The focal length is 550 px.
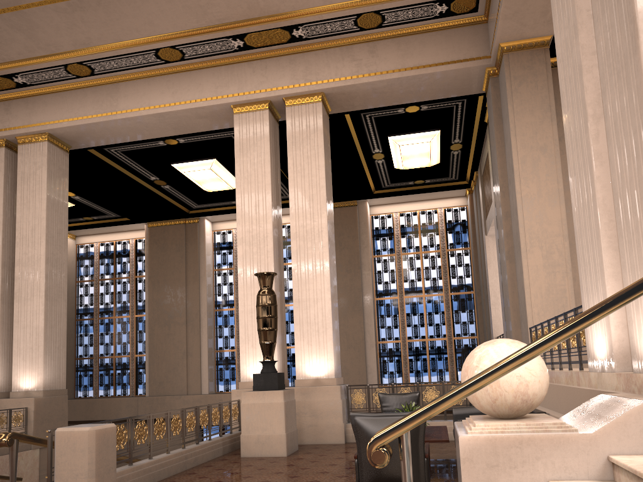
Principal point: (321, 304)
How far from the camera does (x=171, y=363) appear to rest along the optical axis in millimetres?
17509

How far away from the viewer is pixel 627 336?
151 inches

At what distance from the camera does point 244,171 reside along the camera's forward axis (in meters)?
10.4

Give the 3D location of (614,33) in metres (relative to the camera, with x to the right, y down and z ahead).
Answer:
(1.80, -1.66, 3.40)

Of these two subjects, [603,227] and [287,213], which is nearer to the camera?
[603,227]

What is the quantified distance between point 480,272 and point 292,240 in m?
7.48

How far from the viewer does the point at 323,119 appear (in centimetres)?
1028

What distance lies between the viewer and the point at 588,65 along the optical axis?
4089 mm

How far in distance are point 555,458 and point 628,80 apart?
7.25 ft

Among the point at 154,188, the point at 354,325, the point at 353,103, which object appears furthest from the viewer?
the point at 354,325

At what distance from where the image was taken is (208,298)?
1772cm

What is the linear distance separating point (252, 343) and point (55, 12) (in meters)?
6.45

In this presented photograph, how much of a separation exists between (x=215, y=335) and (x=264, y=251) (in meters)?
8.43

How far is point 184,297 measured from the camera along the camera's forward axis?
58.0 feet

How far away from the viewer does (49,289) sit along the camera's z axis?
36.6ft

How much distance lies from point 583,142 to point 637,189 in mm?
1168

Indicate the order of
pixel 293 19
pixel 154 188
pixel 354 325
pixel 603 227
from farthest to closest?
1. pixel 354 325
2. pixel 154 188
3. pixel 293 19
4. pixel 603 227

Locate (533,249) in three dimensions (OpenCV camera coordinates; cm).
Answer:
(327, -85, 853)

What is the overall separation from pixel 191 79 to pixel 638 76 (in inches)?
365

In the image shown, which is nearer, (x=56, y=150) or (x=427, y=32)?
(x=427, y=32)

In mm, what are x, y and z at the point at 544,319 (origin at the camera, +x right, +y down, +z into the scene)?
(3381, 222, 8380)

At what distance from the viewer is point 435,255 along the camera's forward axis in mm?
16861

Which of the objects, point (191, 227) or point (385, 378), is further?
point (191, 227)
